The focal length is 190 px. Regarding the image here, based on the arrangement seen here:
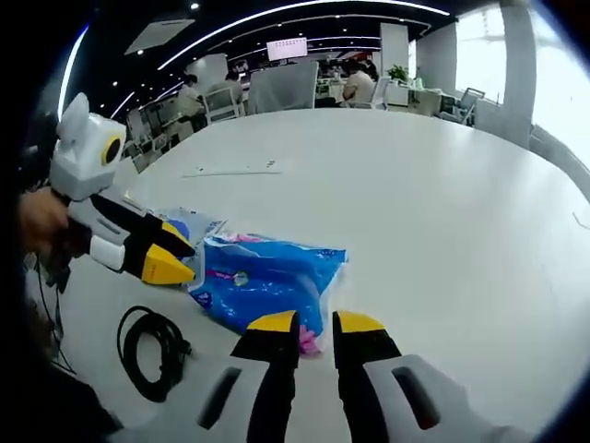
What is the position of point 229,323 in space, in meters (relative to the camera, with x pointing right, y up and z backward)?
(-0.075, -0.089, -0.151)

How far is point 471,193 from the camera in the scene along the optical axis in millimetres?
276

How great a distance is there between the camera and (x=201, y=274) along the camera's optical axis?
174mm

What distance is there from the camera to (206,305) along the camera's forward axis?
154mm

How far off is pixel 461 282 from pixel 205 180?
49.9 centimetres

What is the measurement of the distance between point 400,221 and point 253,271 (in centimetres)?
19.3

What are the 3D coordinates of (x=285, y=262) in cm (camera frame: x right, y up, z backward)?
(-2.1, -3.0, -15.6)

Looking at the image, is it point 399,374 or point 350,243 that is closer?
point 399,374

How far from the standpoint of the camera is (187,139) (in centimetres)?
81.4

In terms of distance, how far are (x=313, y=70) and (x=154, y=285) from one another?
105.0 centimetres

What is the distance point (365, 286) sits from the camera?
0.607ft

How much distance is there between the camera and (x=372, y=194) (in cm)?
28.8

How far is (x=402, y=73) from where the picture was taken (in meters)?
2.30

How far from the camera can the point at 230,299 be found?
0.515 feet

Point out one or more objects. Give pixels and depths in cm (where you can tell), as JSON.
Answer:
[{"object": "pack", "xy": [263, 277], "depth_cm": 16.2}, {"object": "coiled black cable", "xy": [147, 352]}]

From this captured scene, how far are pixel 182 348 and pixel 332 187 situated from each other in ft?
0.98

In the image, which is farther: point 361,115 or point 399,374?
point 361,115
